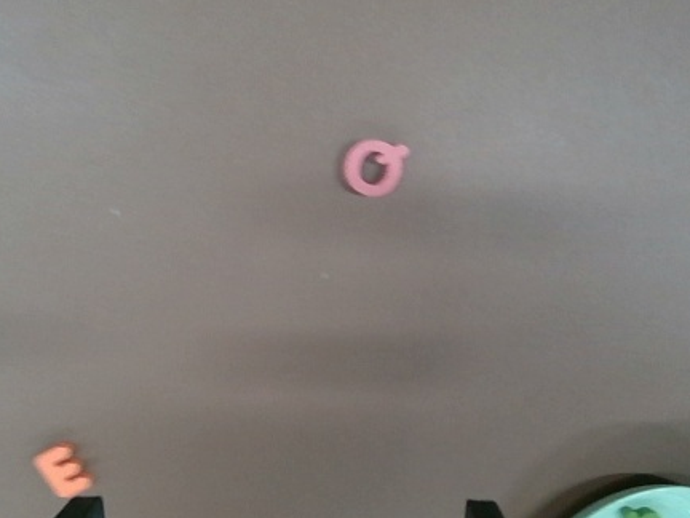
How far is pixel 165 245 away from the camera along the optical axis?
35.5cm

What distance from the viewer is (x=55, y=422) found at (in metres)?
0.360

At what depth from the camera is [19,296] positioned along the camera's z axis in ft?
1.127

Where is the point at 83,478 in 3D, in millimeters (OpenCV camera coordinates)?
(-160, 135, 364)

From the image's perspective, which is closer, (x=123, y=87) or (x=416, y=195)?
(x=123, y=87)

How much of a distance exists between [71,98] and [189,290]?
12.2cm

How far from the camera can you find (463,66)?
37.1 centimetres

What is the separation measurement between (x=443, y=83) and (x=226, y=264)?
0.165 metres

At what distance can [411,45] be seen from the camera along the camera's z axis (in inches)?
14.29

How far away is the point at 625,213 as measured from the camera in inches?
16.17

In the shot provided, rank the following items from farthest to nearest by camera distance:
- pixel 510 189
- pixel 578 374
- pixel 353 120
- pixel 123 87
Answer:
pixel 578 374 > pixel 510 189 > pixel 353 120 > pixel 123 87

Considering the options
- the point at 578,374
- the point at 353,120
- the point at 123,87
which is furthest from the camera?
the point at 578,374

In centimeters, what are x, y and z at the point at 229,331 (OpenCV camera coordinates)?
(-7.0, 4.4, 37.2)

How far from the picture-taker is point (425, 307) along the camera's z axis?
39.5cm

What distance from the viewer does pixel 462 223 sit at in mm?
389

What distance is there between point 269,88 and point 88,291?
155mm

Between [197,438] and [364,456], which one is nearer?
[197,438]

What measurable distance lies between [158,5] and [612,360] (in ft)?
1.192

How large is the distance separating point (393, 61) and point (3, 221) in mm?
236

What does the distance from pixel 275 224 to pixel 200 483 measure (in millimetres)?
173

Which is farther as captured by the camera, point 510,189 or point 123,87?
point 510,189

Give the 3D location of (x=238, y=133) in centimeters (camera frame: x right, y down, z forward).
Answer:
(-6.0, -7.0, 35.2)

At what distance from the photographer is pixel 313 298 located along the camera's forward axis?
379 millimetres
